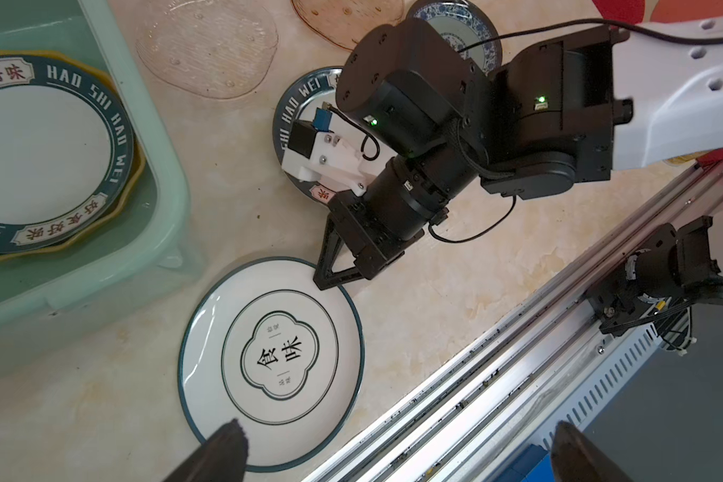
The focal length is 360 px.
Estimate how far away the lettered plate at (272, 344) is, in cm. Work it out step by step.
Physical size ≈ 18.1 cm
Edges: (193, 315), (350, 409)
Apparent size = √((350 − 193)² + (409 − 315)²) = 183 px
Depth = focal length × physical size / apparent size = 360 × 18.1 / 183 = 35.6 cm
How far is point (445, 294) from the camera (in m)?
0.435
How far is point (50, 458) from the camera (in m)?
0.305
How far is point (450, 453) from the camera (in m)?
0.394
